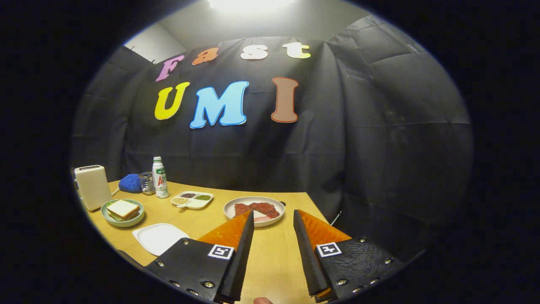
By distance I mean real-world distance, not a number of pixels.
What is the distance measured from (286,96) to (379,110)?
50.9 cm

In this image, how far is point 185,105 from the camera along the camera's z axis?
66.5 centimetres

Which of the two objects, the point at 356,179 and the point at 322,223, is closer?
the point at 322,223

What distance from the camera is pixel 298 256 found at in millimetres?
205

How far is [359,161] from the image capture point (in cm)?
58.8

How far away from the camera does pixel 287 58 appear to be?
0.655m

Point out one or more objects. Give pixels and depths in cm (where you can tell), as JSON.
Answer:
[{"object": "green plate", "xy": [122, 222]}, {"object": "toaster", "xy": [92, 186]}, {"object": "wooden table", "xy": [274, 257], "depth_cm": 20.6}]

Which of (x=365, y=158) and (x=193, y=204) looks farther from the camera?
(x=365, y=158)

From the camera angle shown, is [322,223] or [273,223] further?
[273,223]

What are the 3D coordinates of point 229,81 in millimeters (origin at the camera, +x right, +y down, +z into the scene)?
(-260, -508, 659)

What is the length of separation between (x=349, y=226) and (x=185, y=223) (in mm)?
775

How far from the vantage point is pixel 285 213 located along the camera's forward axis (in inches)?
16.63

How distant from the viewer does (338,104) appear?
25.91 inches

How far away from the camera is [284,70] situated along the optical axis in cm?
65.7

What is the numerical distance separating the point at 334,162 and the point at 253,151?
0.417 meters

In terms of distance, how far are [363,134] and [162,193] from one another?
983mm

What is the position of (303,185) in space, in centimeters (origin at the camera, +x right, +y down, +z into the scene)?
(15.2, 16.6, 67.8)

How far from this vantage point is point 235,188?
27.10 inches
